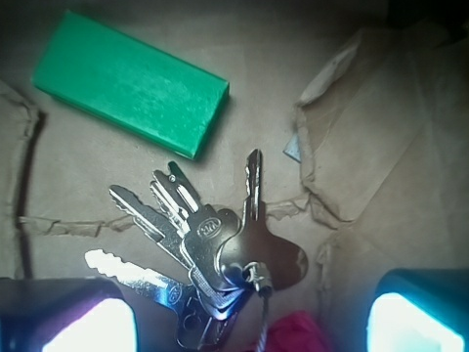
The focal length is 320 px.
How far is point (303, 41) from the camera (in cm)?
12.6
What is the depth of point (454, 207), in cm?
11.9
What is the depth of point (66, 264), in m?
0.108
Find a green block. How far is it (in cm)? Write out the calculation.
Position in the image: (106, 73)
Opposite edges: (48, 47), (213, 121)
Size in the image = √((213 − 48)² + (121 − 47)²) = 181 px
Actual size ≈ 6.2 cm
Distance = focal length × actual size / size in the image = 320 × 6.2 / 181 = 11.0 cm
